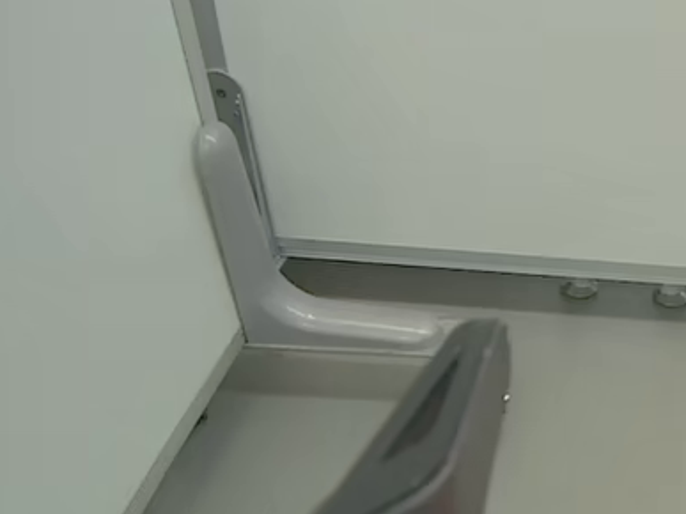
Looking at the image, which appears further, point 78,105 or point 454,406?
point 78,105

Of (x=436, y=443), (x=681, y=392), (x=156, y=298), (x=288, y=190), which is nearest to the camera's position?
(x=436, y=443)

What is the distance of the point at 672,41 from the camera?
2.283 ft

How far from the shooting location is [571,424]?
76.8 cm

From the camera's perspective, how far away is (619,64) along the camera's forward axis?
0.72 meters

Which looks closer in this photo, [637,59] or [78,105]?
[78,105]

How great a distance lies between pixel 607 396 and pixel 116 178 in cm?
44.7

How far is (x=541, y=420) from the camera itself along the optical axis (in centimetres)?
77.7

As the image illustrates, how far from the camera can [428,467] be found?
91 mm

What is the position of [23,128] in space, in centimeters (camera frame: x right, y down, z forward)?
(-15.8, -6.5, 54.1)

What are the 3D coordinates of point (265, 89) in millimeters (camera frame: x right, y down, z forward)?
(-60, -145, 843)

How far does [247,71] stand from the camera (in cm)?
83.9

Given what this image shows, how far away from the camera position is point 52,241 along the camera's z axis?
56.6 centimetres

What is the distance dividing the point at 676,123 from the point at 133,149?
0.42 metres

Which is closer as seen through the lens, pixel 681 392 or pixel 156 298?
pixel 156 298

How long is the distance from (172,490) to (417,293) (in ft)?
1.03

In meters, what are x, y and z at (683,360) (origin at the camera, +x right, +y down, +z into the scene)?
(0.329, 0.098, 0.815)

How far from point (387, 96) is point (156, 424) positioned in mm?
335

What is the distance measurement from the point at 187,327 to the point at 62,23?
9.29 inches

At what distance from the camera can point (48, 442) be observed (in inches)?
22.24

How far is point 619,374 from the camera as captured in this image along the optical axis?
31.97 inches

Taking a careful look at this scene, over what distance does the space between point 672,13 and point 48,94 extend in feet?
1.46

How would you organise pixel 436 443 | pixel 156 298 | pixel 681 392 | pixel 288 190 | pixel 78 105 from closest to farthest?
pixel 436 443 < pixel 78 105 < pixel 156 298 < pixel 681 392 < pixel 288 190
